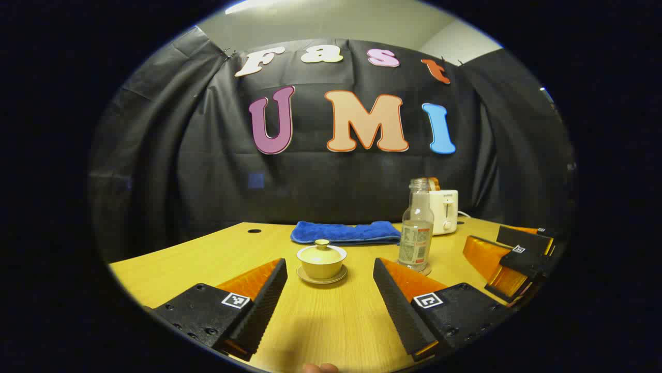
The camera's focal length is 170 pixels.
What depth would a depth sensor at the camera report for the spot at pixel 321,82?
around 0.614 metres
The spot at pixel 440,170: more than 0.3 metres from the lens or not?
yes
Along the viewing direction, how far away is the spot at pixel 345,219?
around 0.683 metres
